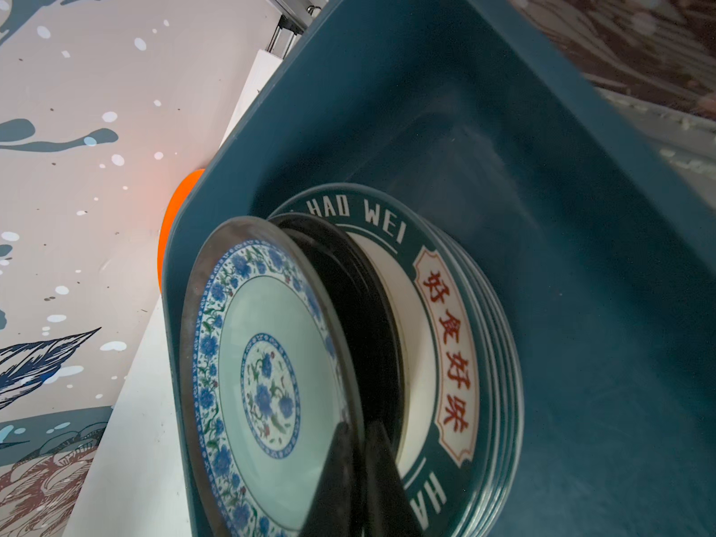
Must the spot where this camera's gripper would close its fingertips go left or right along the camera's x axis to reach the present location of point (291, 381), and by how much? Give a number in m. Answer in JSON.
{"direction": "left", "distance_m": 0.028}

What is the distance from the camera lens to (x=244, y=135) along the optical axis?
18.1cm

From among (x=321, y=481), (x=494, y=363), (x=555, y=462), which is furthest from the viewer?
(x=555, y=462)

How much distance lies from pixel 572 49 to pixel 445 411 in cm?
18.5

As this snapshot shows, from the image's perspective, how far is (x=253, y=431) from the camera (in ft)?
0.506

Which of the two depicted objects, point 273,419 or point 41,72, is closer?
point 273,419

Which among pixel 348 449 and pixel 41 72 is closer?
pixel 348 449

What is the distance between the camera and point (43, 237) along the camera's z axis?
305 millimetres

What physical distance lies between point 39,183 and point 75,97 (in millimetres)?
84

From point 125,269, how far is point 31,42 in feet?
0.713

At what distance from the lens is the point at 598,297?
128 mm

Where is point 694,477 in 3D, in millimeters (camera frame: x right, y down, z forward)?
(121, 70, 108)

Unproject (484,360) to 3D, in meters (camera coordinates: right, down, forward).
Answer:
(0.046, 0.031, 0.108)

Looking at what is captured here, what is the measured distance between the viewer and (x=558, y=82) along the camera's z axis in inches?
3.33

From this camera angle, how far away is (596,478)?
125 millimetres

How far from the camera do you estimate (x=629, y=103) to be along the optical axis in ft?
0.552

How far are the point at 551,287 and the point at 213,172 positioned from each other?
20.4cm

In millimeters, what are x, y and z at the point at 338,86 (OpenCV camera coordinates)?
(-11, -96, 169)

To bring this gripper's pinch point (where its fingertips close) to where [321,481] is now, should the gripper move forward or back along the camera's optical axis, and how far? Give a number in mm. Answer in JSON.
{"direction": "back", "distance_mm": 24}

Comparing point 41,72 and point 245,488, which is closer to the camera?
point 245,488

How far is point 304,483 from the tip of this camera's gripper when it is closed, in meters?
0.053

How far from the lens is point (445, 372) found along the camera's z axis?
125 millimetres

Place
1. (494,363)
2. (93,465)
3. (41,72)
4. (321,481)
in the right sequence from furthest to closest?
(93,465), (41,72), (494,363), (321,481)

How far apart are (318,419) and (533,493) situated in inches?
4.14

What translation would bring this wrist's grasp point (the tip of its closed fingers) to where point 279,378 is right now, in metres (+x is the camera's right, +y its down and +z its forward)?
(-0.035, -0.002, 0.043)

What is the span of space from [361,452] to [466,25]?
147 millimetres

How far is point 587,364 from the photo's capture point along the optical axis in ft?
0.426
